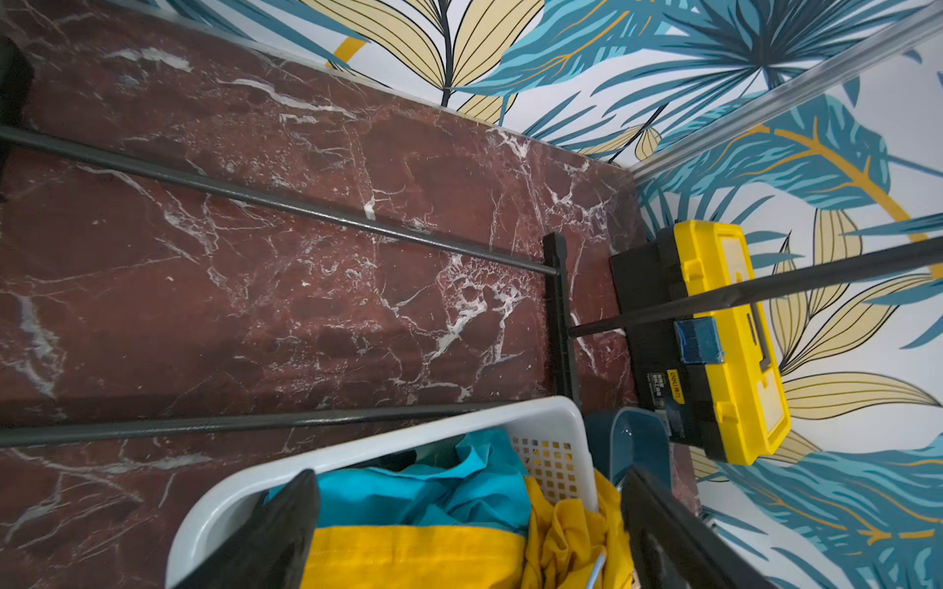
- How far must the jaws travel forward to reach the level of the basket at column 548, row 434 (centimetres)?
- The basket at column 548, row 434 lies ahead of the gripper tips, along the gripper axis, by 21.0 cm.
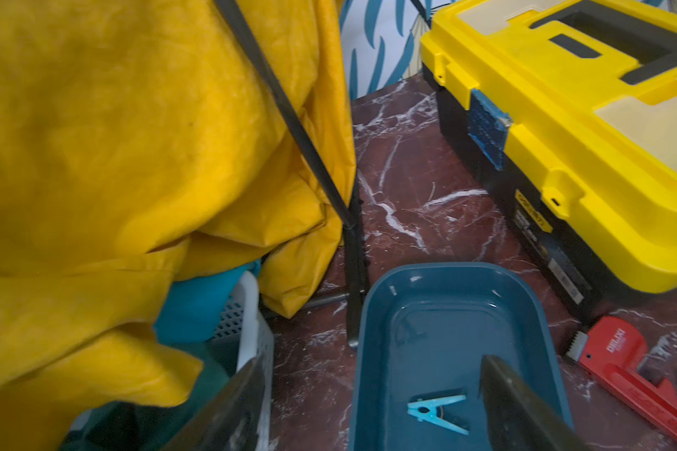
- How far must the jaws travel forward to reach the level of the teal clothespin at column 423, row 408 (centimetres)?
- The teal clothespin at column 423, row 408 lies ahead of the gripper tips, along the gripper axis, by 10.4 cm.
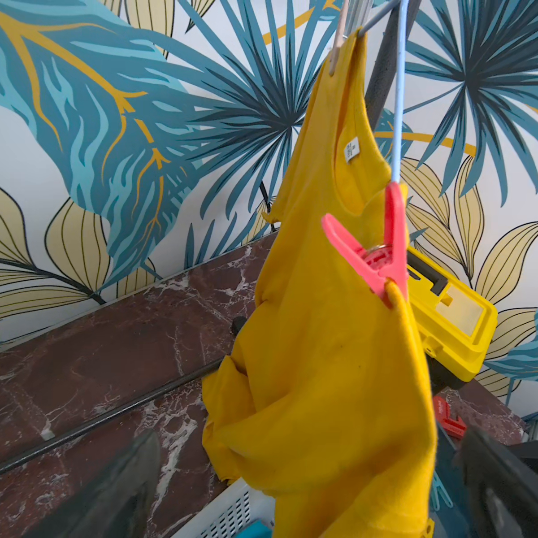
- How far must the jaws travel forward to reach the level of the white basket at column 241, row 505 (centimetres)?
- The white basket at column 241, row 505 lies ahead of the gripper tips, along the gripper axis, by 13.3 cm.
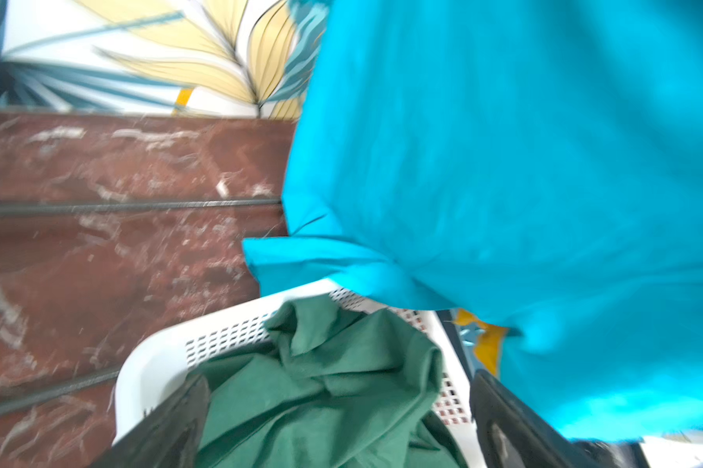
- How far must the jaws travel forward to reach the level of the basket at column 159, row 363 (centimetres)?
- The basket at column 159, row 363 lies ahead of the gripper tips, along the gripper axis, by 9.4 cm.
